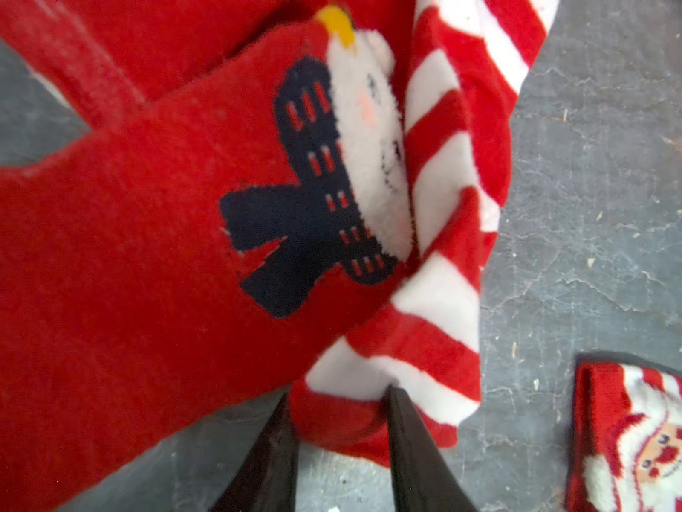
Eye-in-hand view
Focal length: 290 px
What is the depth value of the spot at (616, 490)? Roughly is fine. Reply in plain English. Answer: Looking through the camera, the spot at (616, 490) is about 14 centimetres away.
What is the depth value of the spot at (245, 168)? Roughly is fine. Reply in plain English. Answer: Looking through the camera, the spot at (245, 168) is about 6 centimetres away.
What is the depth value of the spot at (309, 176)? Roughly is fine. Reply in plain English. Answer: Looking through the camera, the spot at (309, 176) is about 7 centimetres away.
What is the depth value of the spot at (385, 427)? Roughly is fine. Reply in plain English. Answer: Looking through the camera, the spot at (385, 427) is about 9 centimetres away.
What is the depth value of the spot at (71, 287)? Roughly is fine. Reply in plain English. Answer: Looking through the camera, the spot at (71, 287) is about 7 centimetres away.
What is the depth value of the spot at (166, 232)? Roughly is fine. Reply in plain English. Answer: Looking through the camera, the spot at (166, 232) is about 7 centimetres away.
